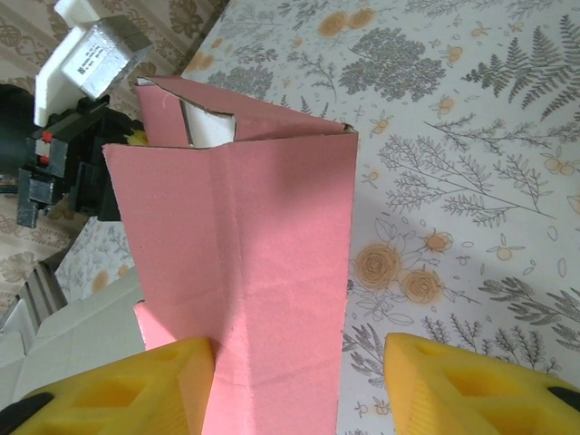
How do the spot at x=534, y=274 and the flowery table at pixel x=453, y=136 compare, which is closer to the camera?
the spot at x=534, y=274
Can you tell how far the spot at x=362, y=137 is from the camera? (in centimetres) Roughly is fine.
37 cm
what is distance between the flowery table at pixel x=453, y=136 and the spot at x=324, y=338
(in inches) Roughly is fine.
11 in
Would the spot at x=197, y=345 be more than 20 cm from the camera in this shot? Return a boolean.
false
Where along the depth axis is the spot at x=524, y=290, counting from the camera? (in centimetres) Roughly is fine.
24 cm
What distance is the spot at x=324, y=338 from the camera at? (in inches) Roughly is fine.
4 in
